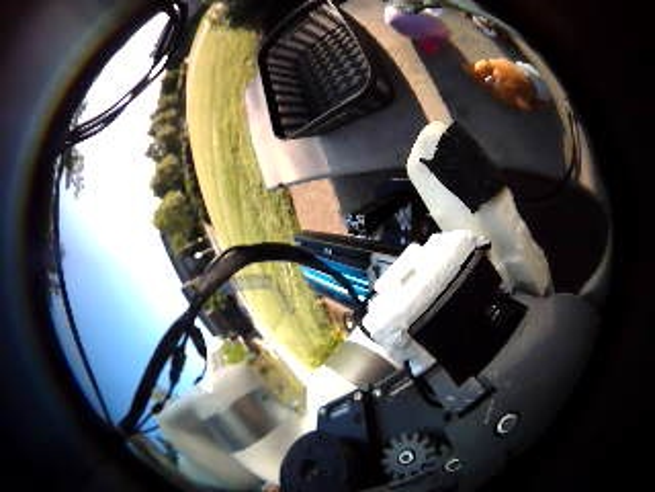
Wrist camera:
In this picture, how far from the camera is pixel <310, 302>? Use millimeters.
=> 2362 millimeters
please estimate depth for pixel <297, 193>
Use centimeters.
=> 148.4 centimeters
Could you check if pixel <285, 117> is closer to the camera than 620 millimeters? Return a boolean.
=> true
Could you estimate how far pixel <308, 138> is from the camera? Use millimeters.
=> 460 millimeters
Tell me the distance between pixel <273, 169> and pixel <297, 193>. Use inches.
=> 32.4 inches
